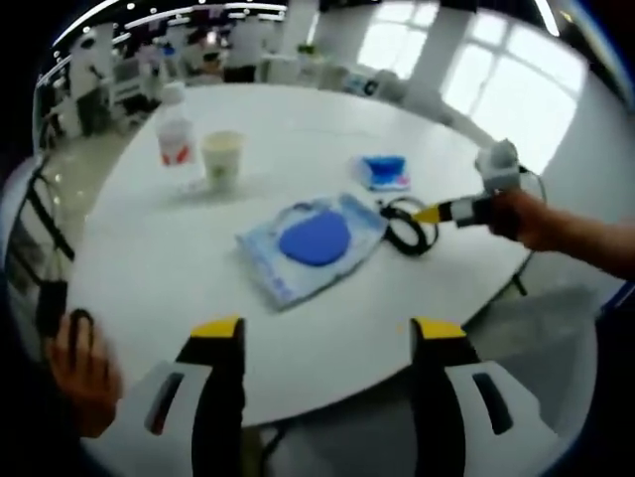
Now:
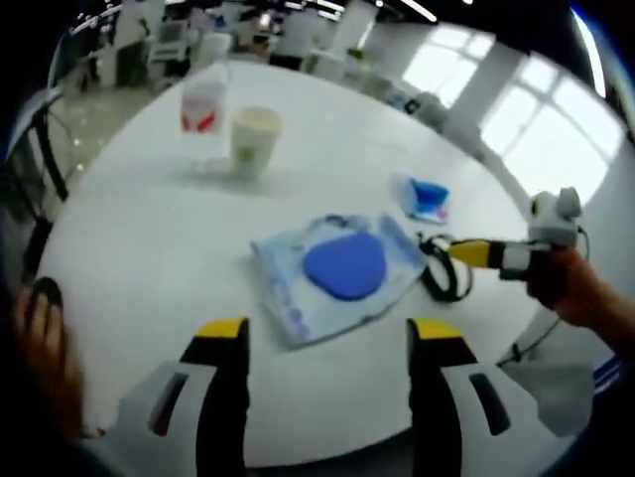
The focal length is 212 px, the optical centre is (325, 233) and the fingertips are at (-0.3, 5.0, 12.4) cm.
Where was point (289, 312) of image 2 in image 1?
[272, 281]
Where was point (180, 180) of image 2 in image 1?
[169, 204]
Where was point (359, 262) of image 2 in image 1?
[326, 235]
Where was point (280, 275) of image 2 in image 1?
[261, 255]
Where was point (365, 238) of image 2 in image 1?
[328, 215]
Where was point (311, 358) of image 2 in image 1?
[296, 316]
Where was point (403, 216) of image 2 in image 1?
[363, 190]
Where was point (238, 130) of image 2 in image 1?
[208, 155]
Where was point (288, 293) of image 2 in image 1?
[270, 268]
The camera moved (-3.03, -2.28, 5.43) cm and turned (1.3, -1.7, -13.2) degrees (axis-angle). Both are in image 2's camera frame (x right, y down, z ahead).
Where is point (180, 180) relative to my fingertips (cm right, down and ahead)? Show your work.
Same point in image 1: (169, 204)
Lens distortion: too large to triangulate
Depth by eye ≈ 21.0 cm
Right of the camera ≈ -17.8 cm
Down from the camera ≈ -6.5 cm
Offset = (right, down, depth) - fingertips = (-17.8, -6.5, 21.0) - (-0.3, 5.0, 12.4) = (-17.5, -11.5, 8.6) cm
Is that point where the fingertips would close? no
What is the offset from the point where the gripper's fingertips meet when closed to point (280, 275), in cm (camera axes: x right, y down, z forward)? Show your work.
Same point in image 1: (261, 255)
Lens distortion: small
With the camera's turn undone = (261, 255) rotated by (-1.3, 1.7, 13.2) degrees = (264, 245)
Parallax in y = 245 - 275 = -30 px
Pixels from centre = 245 - 233 = 12 px
Depth = (focal length * move down - pixels from centre * move ahead) / parallax = (212 * (-2.28) - 12 * 5.43) / (-30) = (-483.36 - 65.16) / (-30) = -548.52 / (-30) = 18.3 cm
Right of the camera = (x - centre x) * depth / focal length = (280 - 325) * 18.3 / 212 = -3.9 cm
Down from the camera = (y - centre y) * depth / focal length = (275 - 233) * 18.3 / 212 = 3.6 cm
Offset = (right, down, depth) - fingertips = (-3.9, 3.6, 18.3) - (-0.3, 5.0, 12.4) = (-3.6, -1.4, 5.9) cm
Is that point where the fingertips would close? no
